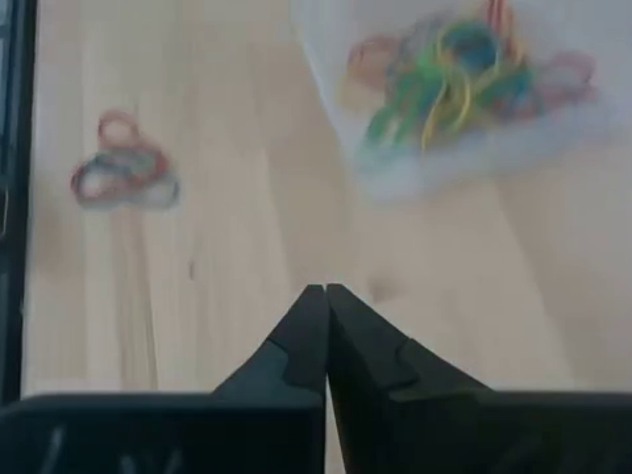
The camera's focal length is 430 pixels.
Which is nearest the camera out of the spot at (x=469, y=306) and the spot at (x=149, y=190)?
a. the spot at (x=149, y=190) b. the spot at (x=469, y=306)
b.
How far is the spot at (x=138, y=170) from me, looking through this camera?
a. 0.309 m b. 0.161 m c. 0.592 m d. 1.136 m
a.
camera to the spot at (x=165, y=128) distance pls
a. 1.510 m b. 0.320 m c. 0.696 m
b.
Estimate how far from the lens the spot at (x=71, y=240) is.
a. 0.577 m b. 0.295 m
b.
distance from camera to the spot at (x=33, y=154)?
a. 0.324 m b. 0.202 m
a.
For this image, is the spot at (x=115, y=42) less than 0.6 m away from the camera?
a. No b. Yes
b.
Let me check the distance from the spot at (x=469, y=306) to the spot at (x=138, y=170).
a. 0.244 m b. 0.129 m
a.
